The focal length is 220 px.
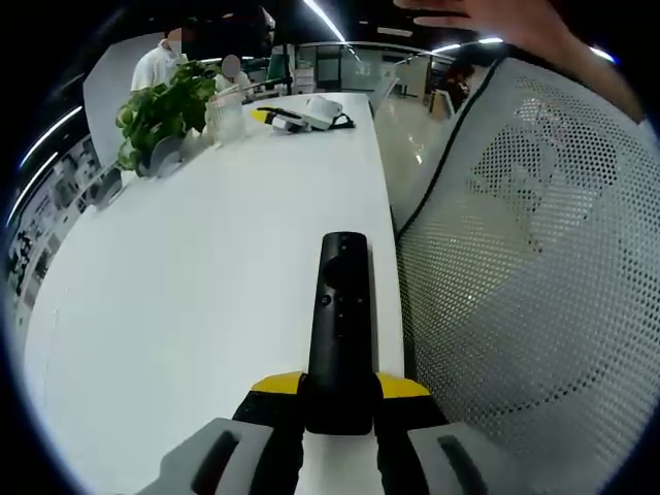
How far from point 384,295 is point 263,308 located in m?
0.09

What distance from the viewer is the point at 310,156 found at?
0.32 m

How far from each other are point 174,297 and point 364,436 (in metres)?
0.19

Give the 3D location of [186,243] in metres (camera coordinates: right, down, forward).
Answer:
(-0.173, -0.021, 0.199)

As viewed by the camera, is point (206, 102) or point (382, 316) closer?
point (382, 316)

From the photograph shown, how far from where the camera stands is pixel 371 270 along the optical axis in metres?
0.17

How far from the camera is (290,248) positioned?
191 millimetres

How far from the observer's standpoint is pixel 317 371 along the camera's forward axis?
0.330ft

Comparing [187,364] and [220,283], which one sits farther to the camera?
[220,283]

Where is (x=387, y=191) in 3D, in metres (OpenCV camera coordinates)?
(0.056, -0.086, 0.249)

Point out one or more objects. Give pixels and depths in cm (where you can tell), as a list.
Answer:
- white tabletop (186,289): 16.1 cm
- black remote control (342,320): 11.6 cm
- potted plant (160,113)

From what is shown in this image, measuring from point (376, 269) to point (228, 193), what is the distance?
8.89 inches

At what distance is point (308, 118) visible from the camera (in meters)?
0.38

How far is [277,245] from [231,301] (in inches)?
2.60

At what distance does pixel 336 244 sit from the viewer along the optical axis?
0.15 metres

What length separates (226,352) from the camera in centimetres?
12.9

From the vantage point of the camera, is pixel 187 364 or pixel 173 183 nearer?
pixel 187 364

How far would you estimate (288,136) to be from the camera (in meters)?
0.41
